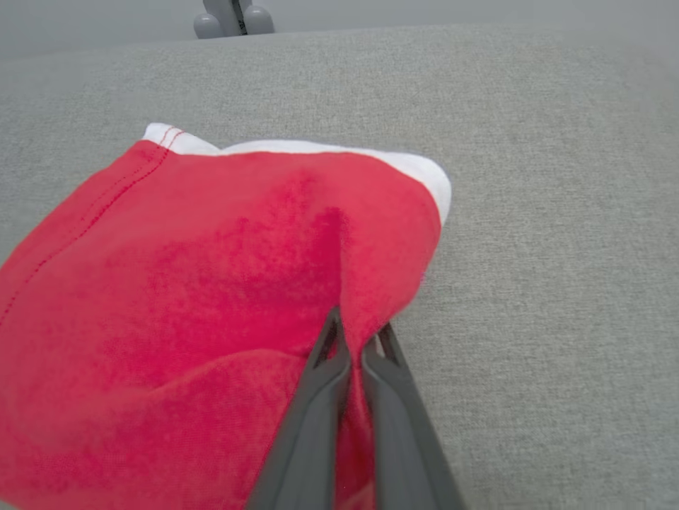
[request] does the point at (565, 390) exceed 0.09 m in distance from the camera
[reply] yes
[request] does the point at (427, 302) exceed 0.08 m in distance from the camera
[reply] yes
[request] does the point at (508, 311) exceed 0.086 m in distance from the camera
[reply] yes
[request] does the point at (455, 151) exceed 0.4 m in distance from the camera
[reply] no
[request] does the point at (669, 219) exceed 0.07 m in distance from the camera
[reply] yes
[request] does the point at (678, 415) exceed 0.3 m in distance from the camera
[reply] no
